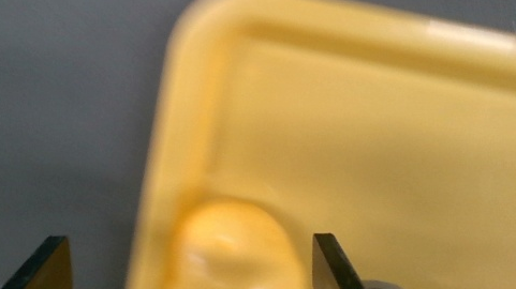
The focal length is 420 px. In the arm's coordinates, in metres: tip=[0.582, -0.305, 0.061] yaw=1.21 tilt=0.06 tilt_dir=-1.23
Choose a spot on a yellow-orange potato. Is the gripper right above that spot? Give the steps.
Yellow-orange potato: pixel (226, 276)
Where the gripper would land: (201, 221)
Gap right in the image ≈ 0.012 m
Gap up in the image ≈ -0.024 m
Image right, in the arm's axes = (cos(yaw), sin(yaw)) = (cos(1.21), sin(1.21)) = (0.353, 0.936)
Image up, in the arm's axes = (-sin(yaw), cos(yaw)) = (-0.936, 0.353)
Move = gap right × image right + gap up × image up = 0.012 × (0.353, 0.936) + (-0.024) × (-0.936, 0.353) = (0.027, 0.003) m
Goal = tip + move = (0.582, -0.305) + (0.027, 0.003) = (0.609, -0.302) m
Length of the move = √(0.027² + 0.003²) = 0.027 m
Lined up (within 0.02 m)? 0.027 ≥ 0.02, so no
